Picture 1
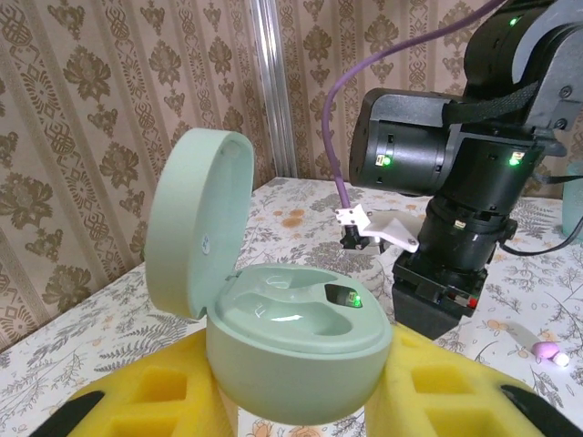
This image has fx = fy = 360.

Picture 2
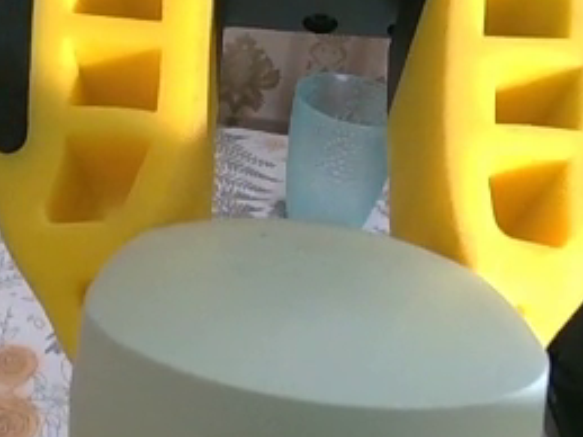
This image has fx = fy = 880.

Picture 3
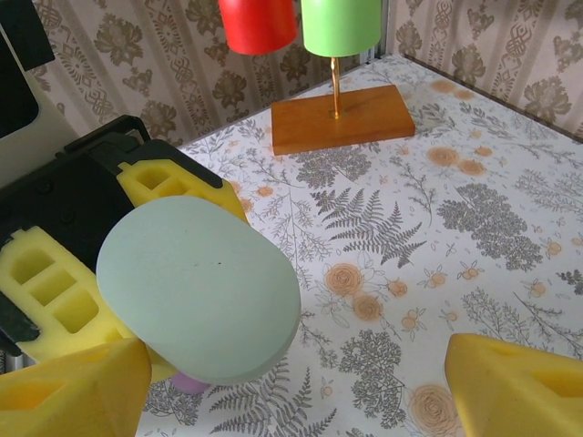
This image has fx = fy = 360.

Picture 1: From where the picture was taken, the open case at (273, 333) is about 7 centimeters away.
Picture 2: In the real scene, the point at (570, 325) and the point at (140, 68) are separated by 43 centimeters, point to point.
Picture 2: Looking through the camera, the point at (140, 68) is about 10 centimeters away.
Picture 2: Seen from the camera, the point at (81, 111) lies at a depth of 10 centimeters.
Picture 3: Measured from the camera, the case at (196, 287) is 9 centimeters away.
